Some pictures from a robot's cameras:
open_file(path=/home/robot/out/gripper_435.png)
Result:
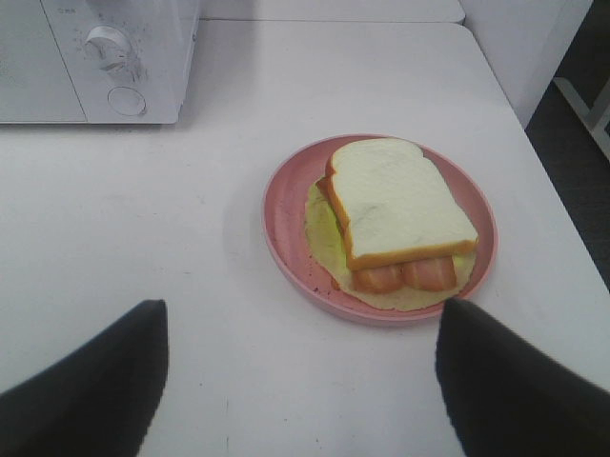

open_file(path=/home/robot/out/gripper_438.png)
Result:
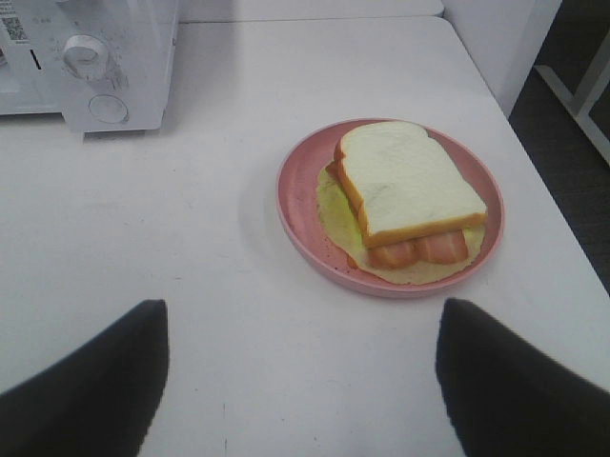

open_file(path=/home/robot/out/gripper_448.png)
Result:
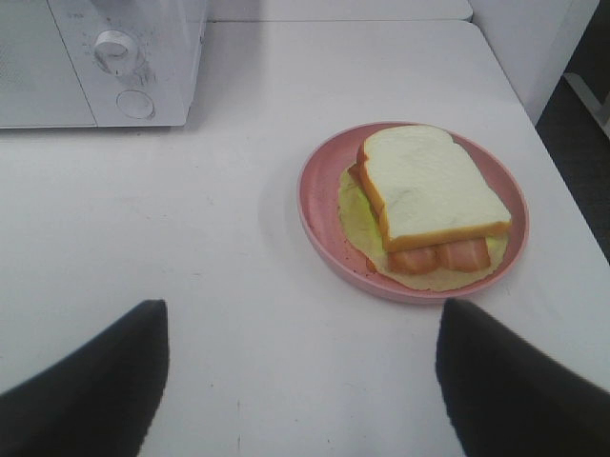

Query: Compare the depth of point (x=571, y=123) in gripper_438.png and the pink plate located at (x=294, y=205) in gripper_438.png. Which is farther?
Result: Point (x=571, y=123) in gripper_438.png is the more distant one.
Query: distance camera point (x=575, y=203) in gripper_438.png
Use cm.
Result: That's 132.3 centimeters.
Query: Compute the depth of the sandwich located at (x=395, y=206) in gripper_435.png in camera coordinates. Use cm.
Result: Somewhere near 40.0 centimeters.
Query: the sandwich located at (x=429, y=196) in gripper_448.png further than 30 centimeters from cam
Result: Yes
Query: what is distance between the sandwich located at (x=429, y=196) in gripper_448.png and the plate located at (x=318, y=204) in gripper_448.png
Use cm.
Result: They're about 10.4 centimeters apart.
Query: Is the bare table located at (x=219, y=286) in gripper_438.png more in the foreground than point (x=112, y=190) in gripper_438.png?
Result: Yes
